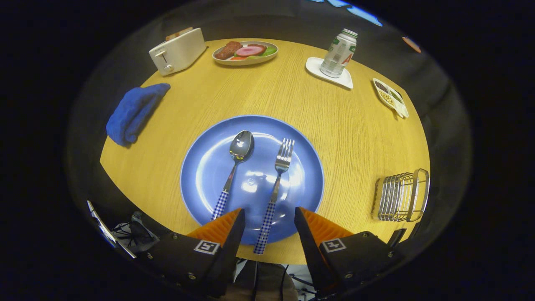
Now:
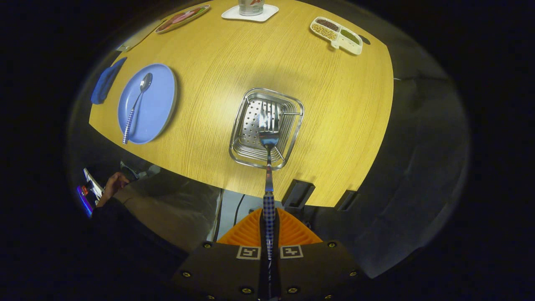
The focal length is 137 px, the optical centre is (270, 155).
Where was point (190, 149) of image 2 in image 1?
hidden
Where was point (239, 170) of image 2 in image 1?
hidden
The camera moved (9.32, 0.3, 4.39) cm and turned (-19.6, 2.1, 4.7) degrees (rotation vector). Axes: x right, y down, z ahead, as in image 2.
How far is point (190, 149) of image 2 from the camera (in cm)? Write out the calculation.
In image 1: hidden, so can't triangulate
Estimated depth ≈ 25.1 cm
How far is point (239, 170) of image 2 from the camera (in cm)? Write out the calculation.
In image 1: hidden, so can't triangulate
Estimated depth ≈ 27.8 cm
